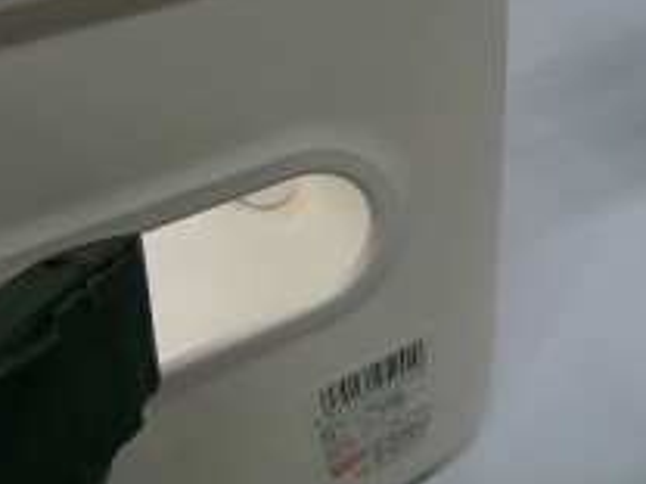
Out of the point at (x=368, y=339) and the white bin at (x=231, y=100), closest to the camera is the white bin at (x=231, y=100).
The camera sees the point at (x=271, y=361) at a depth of 127 mm.
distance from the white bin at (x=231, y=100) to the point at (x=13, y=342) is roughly 43 mm
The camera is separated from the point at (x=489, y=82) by 120 mm.
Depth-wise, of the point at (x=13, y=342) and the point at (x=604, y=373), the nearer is the point at (x=13, y=342).
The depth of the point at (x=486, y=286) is 152 mm.
